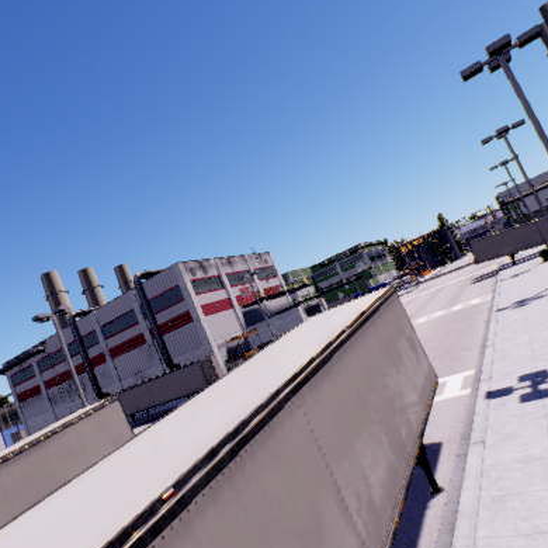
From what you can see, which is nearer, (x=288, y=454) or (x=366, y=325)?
(x=288, y=454)

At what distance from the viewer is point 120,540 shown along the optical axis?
313 cm

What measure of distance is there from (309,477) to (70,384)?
213 feet

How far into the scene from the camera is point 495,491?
861cm

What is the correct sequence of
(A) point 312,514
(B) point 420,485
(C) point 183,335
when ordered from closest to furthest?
1. (A) point 312,514
2. (B) point 420,485
3. (C) point 183,335

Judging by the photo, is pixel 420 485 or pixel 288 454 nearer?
pixel 288 454

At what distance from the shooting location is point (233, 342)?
54.7m

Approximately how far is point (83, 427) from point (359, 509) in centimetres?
1319

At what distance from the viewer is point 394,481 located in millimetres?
7609

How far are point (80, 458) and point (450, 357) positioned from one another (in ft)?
54.3

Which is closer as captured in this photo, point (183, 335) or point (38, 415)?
point (183, 335)

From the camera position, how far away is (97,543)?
124 inches

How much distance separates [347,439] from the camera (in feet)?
22.4

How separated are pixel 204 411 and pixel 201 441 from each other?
5.60 feet

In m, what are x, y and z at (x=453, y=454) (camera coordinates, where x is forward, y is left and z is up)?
(11.41, -4.21, -4.41)

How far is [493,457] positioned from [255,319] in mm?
51775

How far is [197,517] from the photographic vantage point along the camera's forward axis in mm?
3786

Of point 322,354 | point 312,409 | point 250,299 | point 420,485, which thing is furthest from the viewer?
point 250,299

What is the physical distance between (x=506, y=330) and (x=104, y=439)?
58.9 feet

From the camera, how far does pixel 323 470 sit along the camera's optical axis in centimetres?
589

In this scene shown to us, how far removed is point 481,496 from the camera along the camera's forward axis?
8578 millimetres

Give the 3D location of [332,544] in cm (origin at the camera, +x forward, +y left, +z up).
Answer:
(536, -65, -322)

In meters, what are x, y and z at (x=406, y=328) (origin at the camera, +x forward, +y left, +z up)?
(12.32, -3.36, -1.48)
